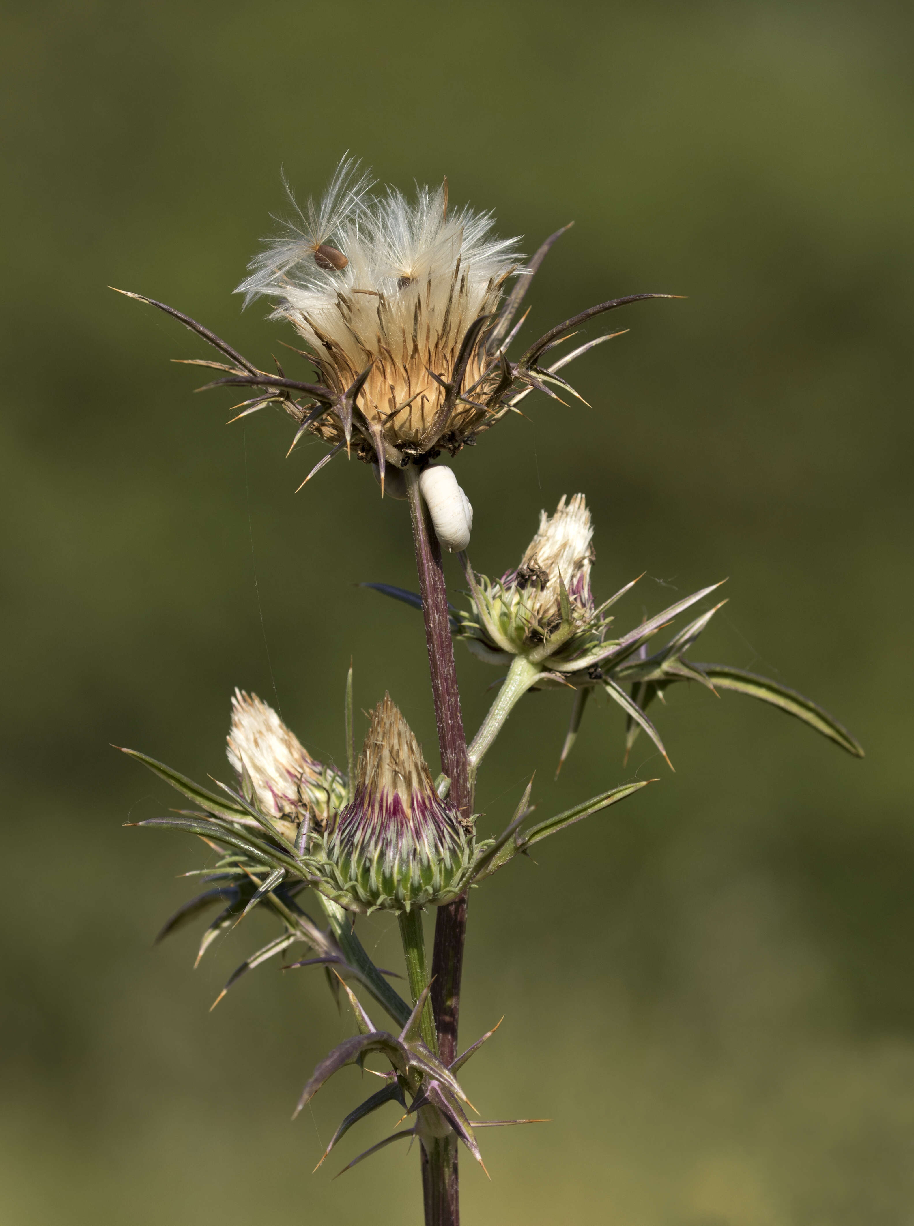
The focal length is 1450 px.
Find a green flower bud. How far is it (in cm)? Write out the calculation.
Pixel: (539, 595)
Edges: (492, 662), (589, 511)
Size in the image = √((589 − 492)² + (662 − 511)²) = 179 px
Real size ≈ 2.2 cm
Depth = focal length × real size / size in the image = 1450 × 2.2 / 179 = 17.8 cm
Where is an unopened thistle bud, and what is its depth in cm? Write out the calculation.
Pixel: (395, 829)
Edges: (388, 694), (398, 910)
Size in the image = √((398 − 388)² + (910 − 694)²) = 216 px
Real size ≈ 2.4 cm
Depth = focal length × real size / size in the image = 1450 × 2.4 / 216 = 16.1 cm
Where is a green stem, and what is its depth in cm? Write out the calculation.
Pixel: (417, 971)
Edges: (407, 911), (436, 1055)
Size in the image = √((436 − 407)² + (1055 − 911)²) = 147 px
Real size ≈ 1.6 cm
Depth = focal length × real size / size in the image = 1450 × 1.6 / 147 = 15.8 cm
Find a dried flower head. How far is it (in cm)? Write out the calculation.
Pixel: (396, 324)
Edges: (128, 294), (617, 335)
Size in the image = √((617 − 128)² + (335 − 294)²) = 491 px
Real size ≈ 5.4 cm
Depth = focal length × real size / size in the image = 1450 × 5.4 / 491 = 15.9 cm
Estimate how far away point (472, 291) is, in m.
0.160
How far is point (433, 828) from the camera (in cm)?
15.7
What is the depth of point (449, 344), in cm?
15.8
